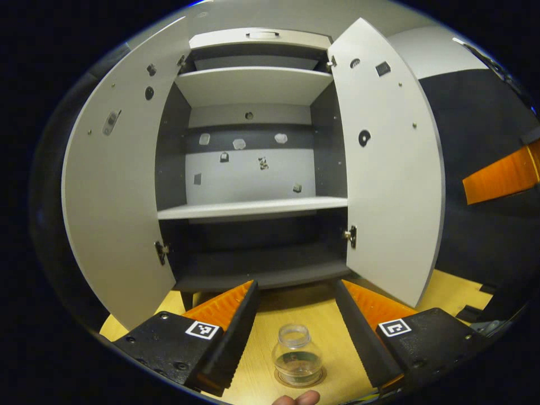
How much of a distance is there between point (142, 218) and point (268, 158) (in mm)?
493

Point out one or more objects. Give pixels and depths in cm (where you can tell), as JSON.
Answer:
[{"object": "small clear glass bottle", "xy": [297, 352]}, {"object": "cabinet shelves", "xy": [252, 209], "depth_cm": 36.3}, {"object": "round coaster", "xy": [299, 384]}]

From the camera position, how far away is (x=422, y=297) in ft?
0.576

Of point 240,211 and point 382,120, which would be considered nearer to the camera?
point 382,120

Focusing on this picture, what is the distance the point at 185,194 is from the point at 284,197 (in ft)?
1.231

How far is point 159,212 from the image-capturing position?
353mm

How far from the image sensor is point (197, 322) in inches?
2.77

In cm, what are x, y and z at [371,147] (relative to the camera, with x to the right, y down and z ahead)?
(19.6, -12.6, 29.8)

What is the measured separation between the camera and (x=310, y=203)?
39.1 centimetres

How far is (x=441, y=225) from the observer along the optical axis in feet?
0.535

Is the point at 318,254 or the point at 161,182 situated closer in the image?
the point at 161,182

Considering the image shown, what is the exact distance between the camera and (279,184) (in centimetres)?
67.4

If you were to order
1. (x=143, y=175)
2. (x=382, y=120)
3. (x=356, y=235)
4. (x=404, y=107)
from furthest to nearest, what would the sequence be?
(x=356, y=235) > (x=143, y=175) > (x=382, y=120) > (x=404, y=107)

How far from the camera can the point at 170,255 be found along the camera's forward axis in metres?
0.386

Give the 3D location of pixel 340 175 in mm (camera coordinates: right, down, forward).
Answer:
(194, -85, 465)

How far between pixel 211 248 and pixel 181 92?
2.075 feet

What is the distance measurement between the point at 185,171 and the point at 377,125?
0.624 m

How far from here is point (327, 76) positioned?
411 mm
